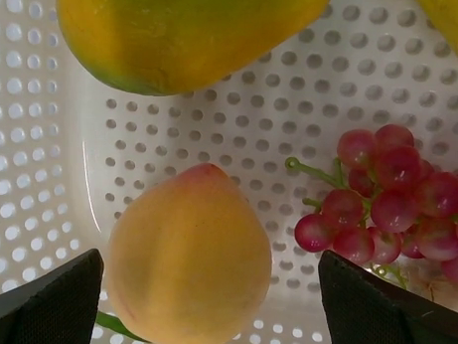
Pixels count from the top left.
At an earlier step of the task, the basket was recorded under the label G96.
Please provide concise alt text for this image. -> A peach, a bunch of red grapes and green-yellow fruit lie in a white perforated basket, with dark gripper fingers at the lower edge.
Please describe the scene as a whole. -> The image shows the inside of a white perforated basket viewed from a gripper-mounted camera. A peach-like fruit rests near the lower left, a bunch of reddish grapes lies on the right, and a smooth yellow-green fruit is partly visible at the top. Two dark gripper fingers extend into view from the lower corners.
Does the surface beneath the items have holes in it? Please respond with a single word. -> Yes
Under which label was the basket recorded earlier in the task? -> The basket was recorded under the label G96.
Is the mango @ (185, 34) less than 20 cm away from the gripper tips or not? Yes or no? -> Yes
